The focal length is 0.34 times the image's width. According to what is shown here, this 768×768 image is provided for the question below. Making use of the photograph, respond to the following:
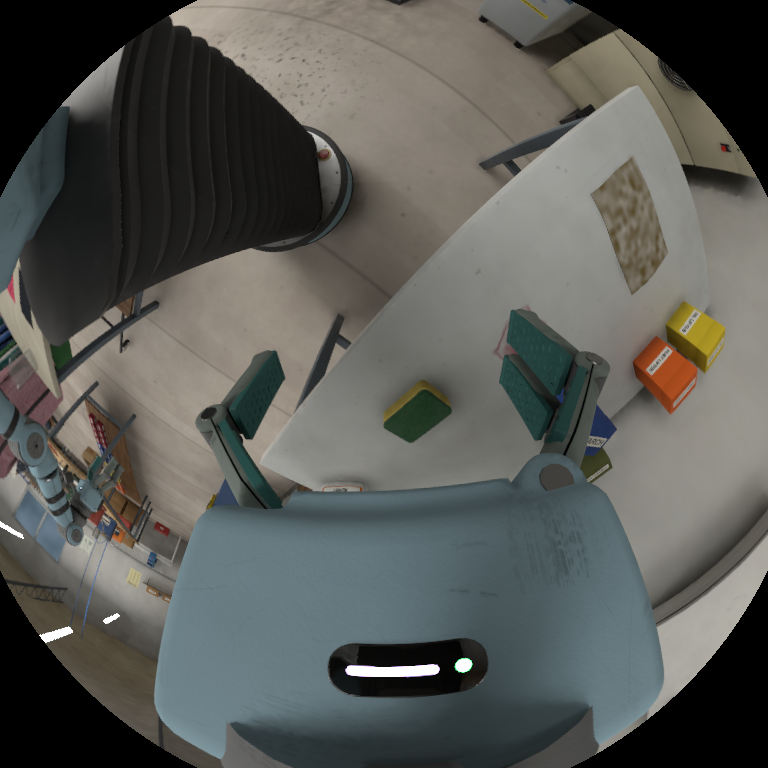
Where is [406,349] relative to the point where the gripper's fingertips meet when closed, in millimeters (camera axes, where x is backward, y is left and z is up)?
(-224, -27, 33)

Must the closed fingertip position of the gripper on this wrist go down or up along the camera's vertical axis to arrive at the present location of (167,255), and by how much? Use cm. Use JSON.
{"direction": "up", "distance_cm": 12.3}

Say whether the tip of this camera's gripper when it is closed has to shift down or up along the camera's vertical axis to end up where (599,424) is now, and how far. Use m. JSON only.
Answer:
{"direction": "down", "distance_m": 0.073}

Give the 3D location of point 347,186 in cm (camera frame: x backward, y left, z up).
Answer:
(-68.9, 12.4, 67.1)

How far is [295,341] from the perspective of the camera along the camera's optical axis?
127.1 cm

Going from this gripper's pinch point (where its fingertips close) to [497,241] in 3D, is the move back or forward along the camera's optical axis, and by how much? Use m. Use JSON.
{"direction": "forward", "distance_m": 0.133}

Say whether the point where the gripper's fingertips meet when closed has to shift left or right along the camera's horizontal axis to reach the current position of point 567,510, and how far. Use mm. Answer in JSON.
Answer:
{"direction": "right", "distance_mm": 25}

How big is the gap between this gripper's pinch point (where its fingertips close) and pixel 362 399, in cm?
28.0

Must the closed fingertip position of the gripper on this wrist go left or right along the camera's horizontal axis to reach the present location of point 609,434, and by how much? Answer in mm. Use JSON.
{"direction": "right", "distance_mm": 345}

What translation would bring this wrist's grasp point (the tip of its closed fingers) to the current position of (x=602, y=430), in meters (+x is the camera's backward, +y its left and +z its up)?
(-0.148, -0.316, -0.083)

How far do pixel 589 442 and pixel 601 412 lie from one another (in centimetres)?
6.5

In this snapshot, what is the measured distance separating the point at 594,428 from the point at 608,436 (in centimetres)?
5.9

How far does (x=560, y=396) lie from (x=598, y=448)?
11.5 centimetres

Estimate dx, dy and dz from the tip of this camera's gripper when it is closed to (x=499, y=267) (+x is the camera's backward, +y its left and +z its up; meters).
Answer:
(-0.152, -0.143, 0.133)

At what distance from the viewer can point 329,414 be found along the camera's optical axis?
1.388ft

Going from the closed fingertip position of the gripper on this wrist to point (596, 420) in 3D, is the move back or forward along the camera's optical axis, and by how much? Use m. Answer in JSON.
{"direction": "forward", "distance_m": 0.150}

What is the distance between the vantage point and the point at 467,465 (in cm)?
51.3

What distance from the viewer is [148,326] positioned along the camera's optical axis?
1.15 meters

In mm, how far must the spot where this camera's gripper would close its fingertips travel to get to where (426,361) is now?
242

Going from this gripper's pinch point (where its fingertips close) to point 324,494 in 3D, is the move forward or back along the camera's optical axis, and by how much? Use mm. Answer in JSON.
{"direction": "back", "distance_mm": 84}
